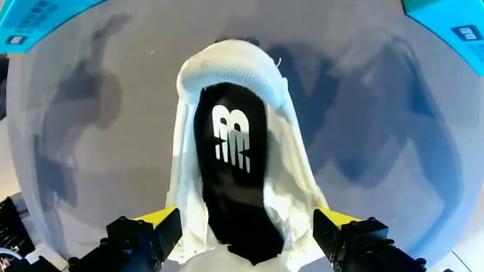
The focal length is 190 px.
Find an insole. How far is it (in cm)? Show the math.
Pixel: (229, 143)
Opposite edges: (202, 178), (265, 170)
Apparent size = √((265 - 202)² + (178 - 170)²) = 64 px
Actual size ≈ 5.7 cm
Distance from the camera = focal length · actual size / apparent size = 190 · 5.7 / 64 = 16.9 cm
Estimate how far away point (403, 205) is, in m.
0.217
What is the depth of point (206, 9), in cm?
15.7
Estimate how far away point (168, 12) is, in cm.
15.6
